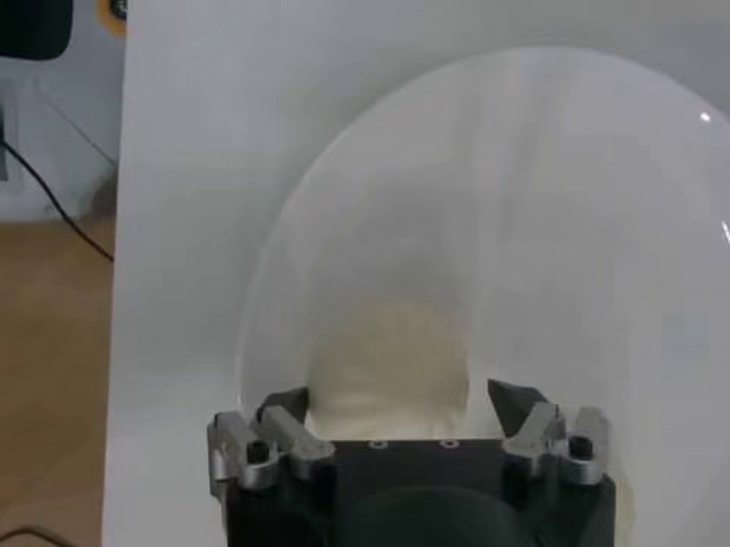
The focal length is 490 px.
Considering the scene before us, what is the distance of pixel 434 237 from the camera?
0.812 feet

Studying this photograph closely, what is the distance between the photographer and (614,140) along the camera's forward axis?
252mm

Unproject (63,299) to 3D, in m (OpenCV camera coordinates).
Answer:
(-0.559, 0.049, 0.920)

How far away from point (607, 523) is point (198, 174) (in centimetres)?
21.7

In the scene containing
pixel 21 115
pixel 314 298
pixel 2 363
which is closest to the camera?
pixel 314 298

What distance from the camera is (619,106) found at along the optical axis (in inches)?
9.75

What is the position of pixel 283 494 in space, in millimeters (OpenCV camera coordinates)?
(-23, 63, 140)

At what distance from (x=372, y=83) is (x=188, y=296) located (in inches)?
5.50

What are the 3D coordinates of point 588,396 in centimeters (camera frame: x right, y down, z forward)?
(12.3, 6.7, 26.3)

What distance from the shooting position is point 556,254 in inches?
10.15

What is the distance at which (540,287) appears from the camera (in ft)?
0.85

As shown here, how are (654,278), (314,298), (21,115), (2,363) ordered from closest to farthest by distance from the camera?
(314,298) → (654,278) → (21,115) → (2,363)

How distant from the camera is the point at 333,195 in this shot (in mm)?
230

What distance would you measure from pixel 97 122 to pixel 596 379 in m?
0.74

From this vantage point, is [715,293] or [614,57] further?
[715,293]

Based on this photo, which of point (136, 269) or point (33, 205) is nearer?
point (136, 269)

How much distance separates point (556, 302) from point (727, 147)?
0.12 meters

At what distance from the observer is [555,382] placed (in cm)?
26.0

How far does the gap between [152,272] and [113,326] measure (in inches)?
1.24

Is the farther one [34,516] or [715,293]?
[34,516]

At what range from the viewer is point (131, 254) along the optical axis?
0.24 meters

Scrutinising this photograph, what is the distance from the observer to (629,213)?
0.26 m

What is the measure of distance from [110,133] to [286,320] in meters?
0.64
